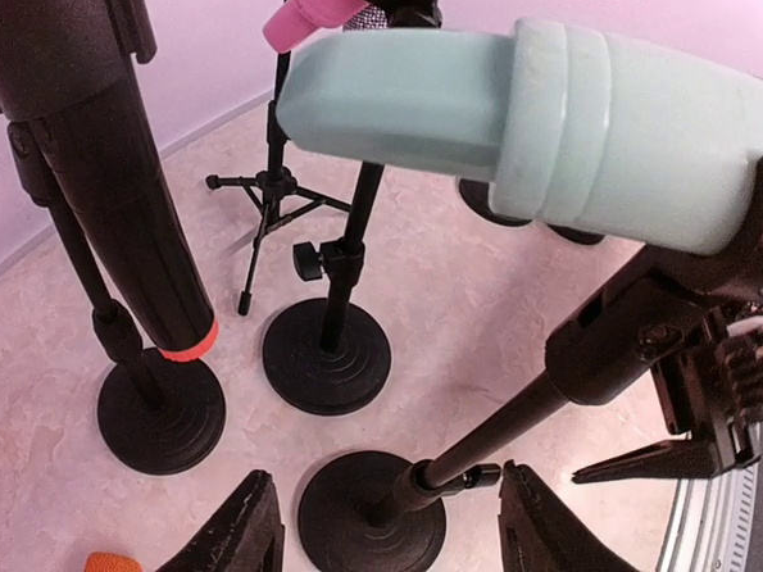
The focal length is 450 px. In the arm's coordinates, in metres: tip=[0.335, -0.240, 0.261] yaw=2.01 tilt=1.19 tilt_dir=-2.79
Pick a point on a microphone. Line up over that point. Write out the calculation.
Microphone: pixel (59, 21)
Where the gripper would land: (326, 561)
Error right in the image: about -0.090 m
Error up in the image: about 0.069 m
Image right, in the arm's axes = (cos(yaw), sin(yaw)) = (cos(2.01), sin(2.01)) = (-0.425, 0.905)
Image up, in the arm's axes = (-sin(yaw), cos(yaw)) = (-0.905, -0.425)
Move = error right * image right + error up * image up = -0.090 * (-0.425, 0.905) + 0.069 * (-0.905, -0.425) = (-0.024, -0.111) m
Target = tip + move = (0.335, -0.240) + (-0.024, -0.111) = (0.311, -0.351) m
Distance to move = sqrt((-0.024)^2 + (-0.111)^2) = 0.114 m
Lined up to begin with (within 0.02 m)? 0.114 >= 0.02, so no
